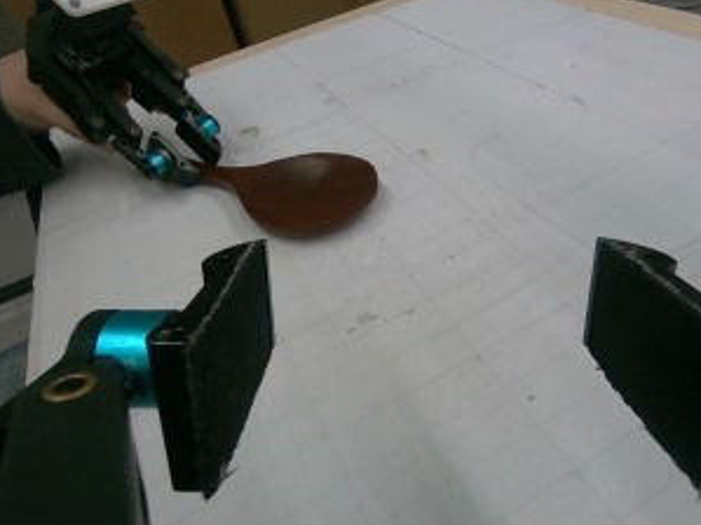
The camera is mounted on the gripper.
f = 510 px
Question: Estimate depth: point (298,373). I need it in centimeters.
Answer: 23.0cm

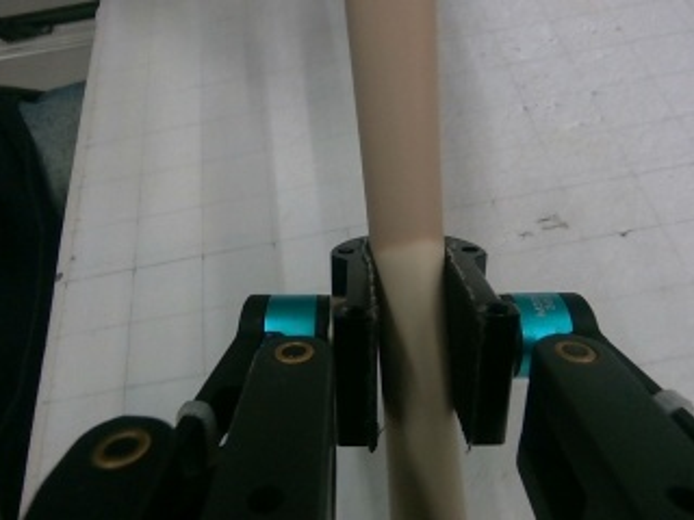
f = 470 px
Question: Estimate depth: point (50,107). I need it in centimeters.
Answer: 29.2cm

